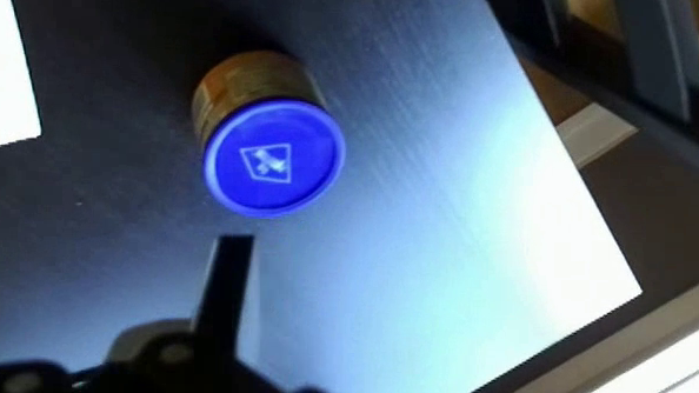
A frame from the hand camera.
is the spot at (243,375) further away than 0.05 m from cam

Yes

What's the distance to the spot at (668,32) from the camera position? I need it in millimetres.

506 mm

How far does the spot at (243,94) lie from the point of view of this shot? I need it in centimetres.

50.7 cm

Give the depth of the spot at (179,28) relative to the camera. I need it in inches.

20.6 in

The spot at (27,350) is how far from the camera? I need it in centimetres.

65.9 cm

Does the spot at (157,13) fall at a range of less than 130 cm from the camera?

Yes

